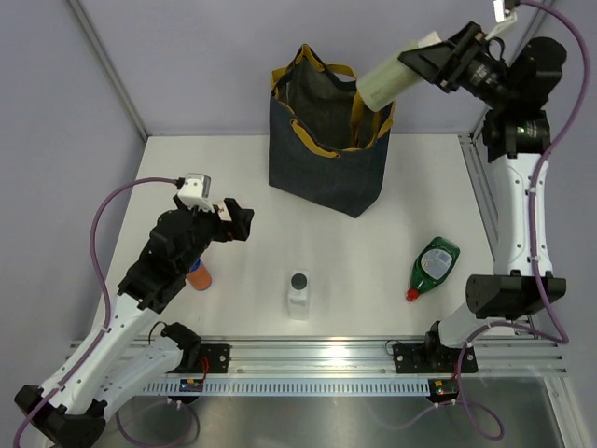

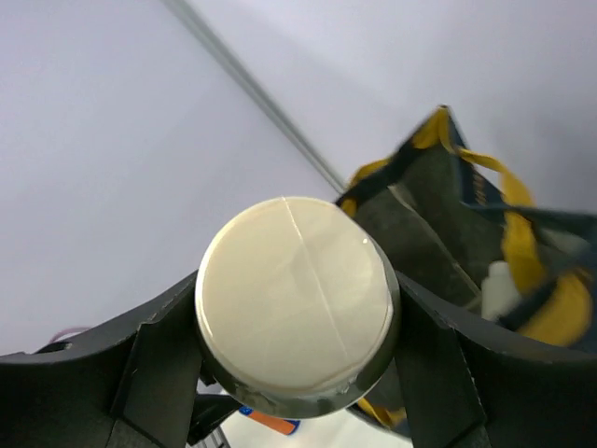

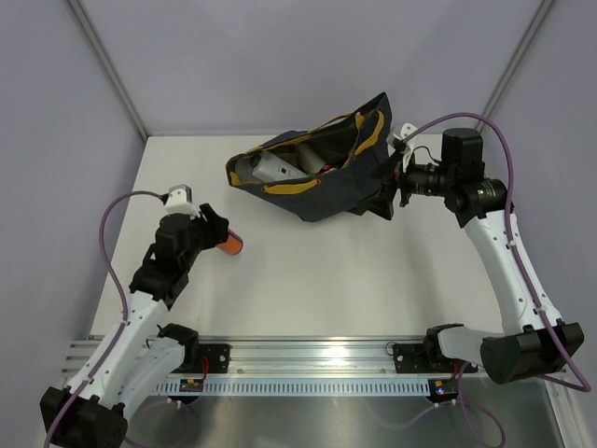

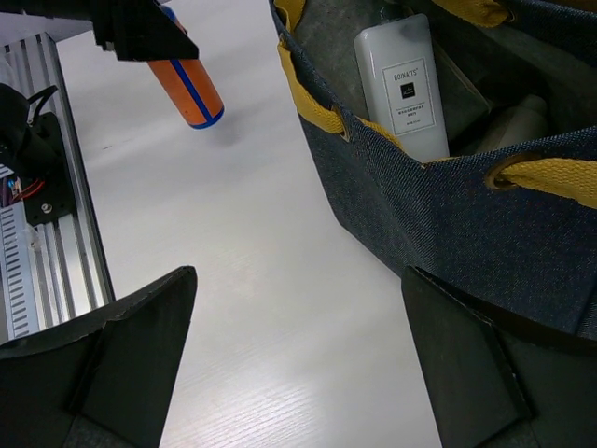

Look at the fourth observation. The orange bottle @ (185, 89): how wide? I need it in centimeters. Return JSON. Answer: {"estimate_cm": 5.2}
